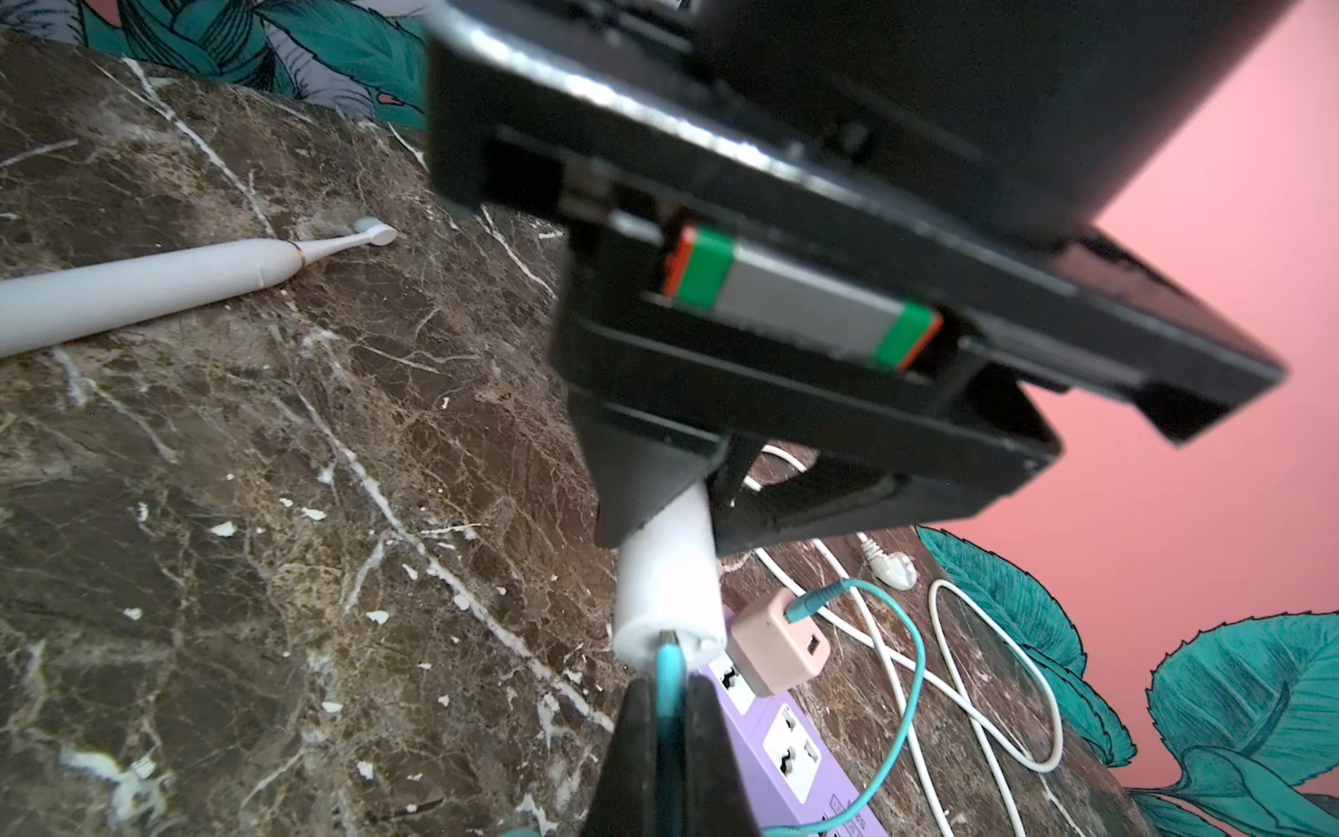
Prompt: I'm curious how wide the plug at [778, 649] is. A rough figure will do. Tell me briefly.
Response: The span of the plug at [778, 649] from edge to edge is 2 inches.

Prompt: How far does the camera sit from the plug at [778, 649]? A rough figure will do. Tell me briefly.
Response: The camera sees the plug at [778, 649] at a depth of 10 inches.

